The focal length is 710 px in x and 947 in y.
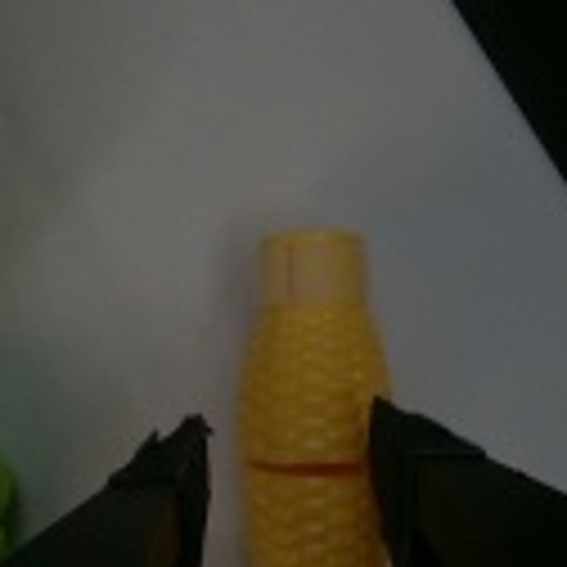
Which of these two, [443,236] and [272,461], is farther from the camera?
[443,236]

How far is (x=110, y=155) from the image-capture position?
18.7 centimetres

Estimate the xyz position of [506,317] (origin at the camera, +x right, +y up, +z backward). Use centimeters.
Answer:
(5.6, -0.7, -18.2)

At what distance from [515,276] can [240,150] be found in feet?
0.244

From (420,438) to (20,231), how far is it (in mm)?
116

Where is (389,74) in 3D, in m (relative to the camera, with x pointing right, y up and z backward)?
(0.027, 0.040, -0.189)

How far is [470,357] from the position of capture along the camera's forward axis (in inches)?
7.11

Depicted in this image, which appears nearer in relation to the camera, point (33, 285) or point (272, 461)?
point (272, 461)

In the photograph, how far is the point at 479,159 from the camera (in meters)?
0.186

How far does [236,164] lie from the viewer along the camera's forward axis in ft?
0.611

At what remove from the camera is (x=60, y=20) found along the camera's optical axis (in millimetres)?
191

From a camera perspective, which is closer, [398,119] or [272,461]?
[272,461]

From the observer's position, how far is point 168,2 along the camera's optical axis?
191 millimetres

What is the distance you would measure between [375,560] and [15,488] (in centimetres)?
9.3

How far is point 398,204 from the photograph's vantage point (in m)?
0.185

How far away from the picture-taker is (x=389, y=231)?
184 millimetres

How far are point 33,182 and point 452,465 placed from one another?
0.414 feet

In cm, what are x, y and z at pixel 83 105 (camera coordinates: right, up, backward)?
(-5.3, 3.5, -18.8)

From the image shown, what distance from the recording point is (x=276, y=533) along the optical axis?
15.5 centimetres

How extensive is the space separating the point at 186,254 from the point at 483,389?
8.0cm
